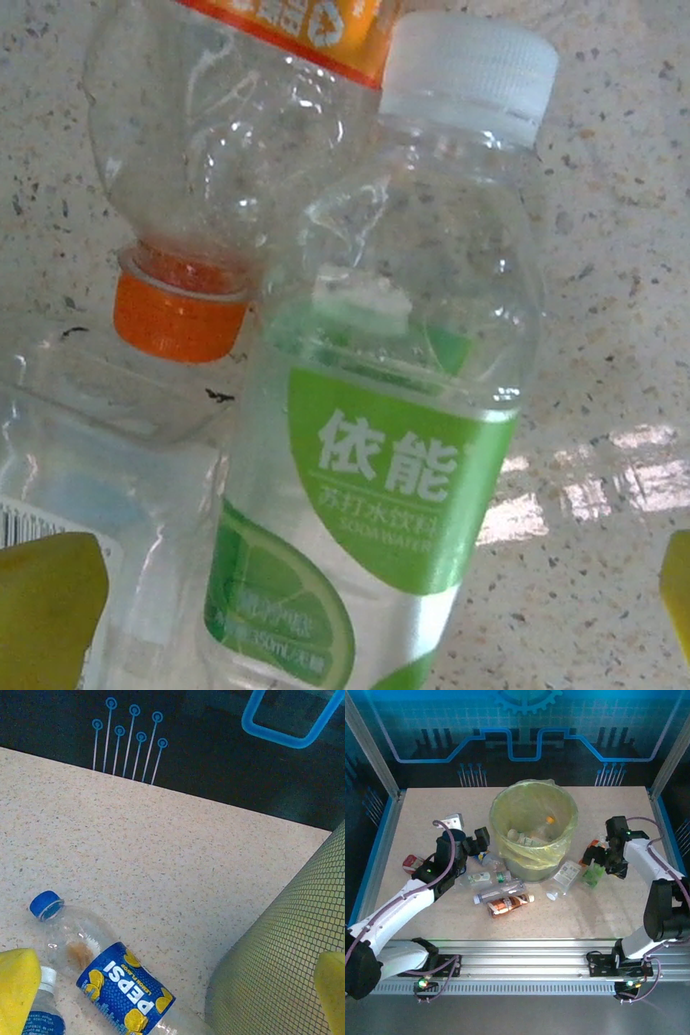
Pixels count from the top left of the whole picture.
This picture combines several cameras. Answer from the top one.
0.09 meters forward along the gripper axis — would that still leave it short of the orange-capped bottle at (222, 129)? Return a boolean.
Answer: false
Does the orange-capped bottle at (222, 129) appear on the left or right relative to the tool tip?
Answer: left
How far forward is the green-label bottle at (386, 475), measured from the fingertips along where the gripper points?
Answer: 16 millimeters
